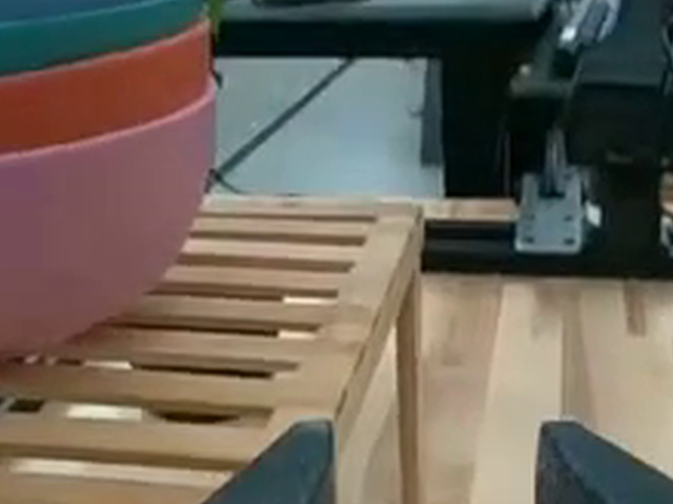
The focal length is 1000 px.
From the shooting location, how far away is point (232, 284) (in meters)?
0.36

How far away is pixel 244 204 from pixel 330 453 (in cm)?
35.3

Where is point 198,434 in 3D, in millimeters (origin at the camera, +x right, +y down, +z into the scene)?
(-36, 48, 261)

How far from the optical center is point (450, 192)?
1.23 metres

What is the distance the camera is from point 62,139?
0.858 feet

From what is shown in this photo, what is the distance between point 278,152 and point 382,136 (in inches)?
16.67

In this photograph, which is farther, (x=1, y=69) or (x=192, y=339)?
(x=192, y=339)

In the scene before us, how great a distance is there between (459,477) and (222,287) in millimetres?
227

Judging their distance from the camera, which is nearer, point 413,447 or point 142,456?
point 142,456

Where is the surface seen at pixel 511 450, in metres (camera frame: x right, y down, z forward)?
(0.098, 0.111, 0.551)

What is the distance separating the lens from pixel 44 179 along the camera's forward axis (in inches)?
10.30

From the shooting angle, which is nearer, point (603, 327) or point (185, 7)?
point (185, 7)

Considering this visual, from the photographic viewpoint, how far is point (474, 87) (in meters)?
1.19

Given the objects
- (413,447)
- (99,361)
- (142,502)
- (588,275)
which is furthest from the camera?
(588,275)

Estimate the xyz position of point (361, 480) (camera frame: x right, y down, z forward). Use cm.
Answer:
(1.3, 12.2, 52.6)

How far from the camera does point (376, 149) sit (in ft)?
12.62

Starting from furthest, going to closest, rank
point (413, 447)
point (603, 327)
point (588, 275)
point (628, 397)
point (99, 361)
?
point (588, 275) > point (603, 327) > point (628, 397) > point (413, 447) > point (99, 361)

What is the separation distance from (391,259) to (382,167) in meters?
3.28

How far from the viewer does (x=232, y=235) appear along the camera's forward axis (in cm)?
40.8

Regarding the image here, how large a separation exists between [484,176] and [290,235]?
838mm

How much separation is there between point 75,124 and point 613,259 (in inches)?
22.97

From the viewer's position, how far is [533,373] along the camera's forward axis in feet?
2.07

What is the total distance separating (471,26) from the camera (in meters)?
1.16
